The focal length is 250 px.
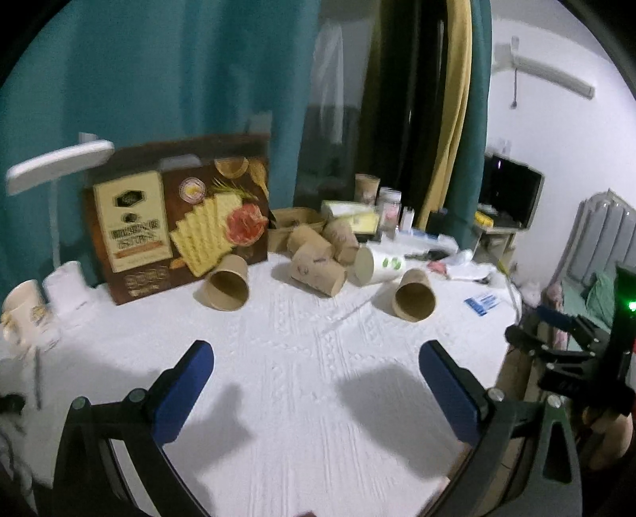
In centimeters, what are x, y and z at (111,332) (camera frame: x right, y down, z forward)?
(-32.3, 9.8, 28.0)

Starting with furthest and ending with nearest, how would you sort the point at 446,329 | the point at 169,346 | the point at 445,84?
1. the point at 445,84
2. the point at 446,329
3. the point at 169,346

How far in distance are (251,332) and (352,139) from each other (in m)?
1.20

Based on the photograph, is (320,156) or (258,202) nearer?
(258,202)

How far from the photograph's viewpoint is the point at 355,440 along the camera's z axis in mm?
216

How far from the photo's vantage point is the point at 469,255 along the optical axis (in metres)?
0.56

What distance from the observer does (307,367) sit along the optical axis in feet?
0.98

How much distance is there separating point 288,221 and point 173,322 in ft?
1.22

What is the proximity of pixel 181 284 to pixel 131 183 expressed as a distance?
20.6 cm

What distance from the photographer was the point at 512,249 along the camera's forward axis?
141.7 cm

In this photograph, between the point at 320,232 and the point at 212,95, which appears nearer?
the point at 212,95

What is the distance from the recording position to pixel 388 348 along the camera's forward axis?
335 millimetres

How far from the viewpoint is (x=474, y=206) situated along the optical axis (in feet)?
3.08

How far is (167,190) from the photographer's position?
314 mm

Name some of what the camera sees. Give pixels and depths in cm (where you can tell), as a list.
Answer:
- white tablecloth (301, 358): 31.1 cm
- cracker box (179, 214): 34.6 cm
- white lamp (55, 163)

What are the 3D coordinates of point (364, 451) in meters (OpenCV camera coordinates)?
(0.053, 0.191, 0.205)

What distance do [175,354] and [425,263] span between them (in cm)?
55.6

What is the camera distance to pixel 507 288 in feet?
1.60
